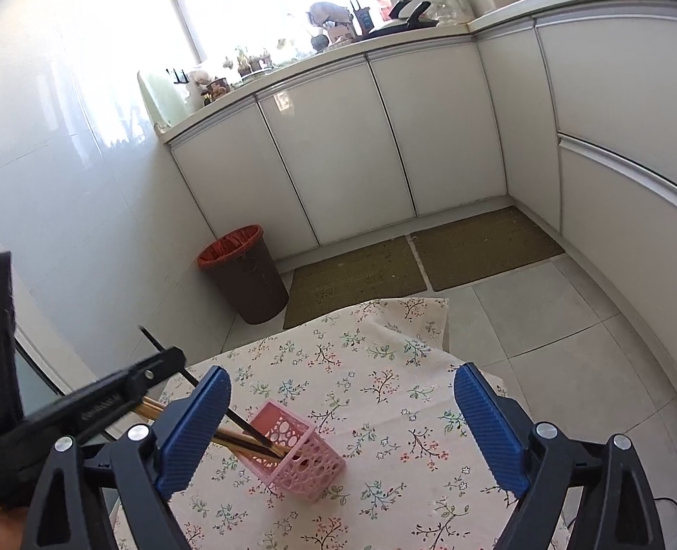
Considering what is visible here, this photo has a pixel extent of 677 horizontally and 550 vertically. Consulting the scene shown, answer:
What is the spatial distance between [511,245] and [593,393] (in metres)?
0.622

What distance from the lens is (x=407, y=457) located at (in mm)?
294

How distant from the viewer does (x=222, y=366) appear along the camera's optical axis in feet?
1.750

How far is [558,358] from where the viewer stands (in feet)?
1.806

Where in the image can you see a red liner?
(230,246)

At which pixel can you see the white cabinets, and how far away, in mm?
[348,144], 1004 mm

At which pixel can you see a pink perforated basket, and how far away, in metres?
(298, 454), 0.254 metres

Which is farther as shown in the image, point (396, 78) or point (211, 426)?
point (396, 78)

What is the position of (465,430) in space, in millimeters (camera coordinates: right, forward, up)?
(147, 292, -178)

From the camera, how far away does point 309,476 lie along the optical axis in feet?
0.882

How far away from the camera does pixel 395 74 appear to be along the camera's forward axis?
85.5 centimetres

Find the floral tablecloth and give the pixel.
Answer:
(377,385)

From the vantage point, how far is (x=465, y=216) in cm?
116.4

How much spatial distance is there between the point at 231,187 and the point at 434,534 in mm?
1180

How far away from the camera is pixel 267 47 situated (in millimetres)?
1265

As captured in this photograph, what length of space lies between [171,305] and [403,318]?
720mm

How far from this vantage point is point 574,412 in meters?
0.434

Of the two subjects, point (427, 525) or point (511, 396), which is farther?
point (511, 396)

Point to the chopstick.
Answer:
[253,431]

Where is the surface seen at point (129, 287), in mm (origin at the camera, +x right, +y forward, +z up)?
(-579, 695, -28)

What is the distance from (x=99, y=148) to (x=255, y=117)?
54.7 centimetres

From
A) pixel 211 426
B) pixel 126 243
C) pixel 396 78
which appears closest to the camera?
pixel 211 426
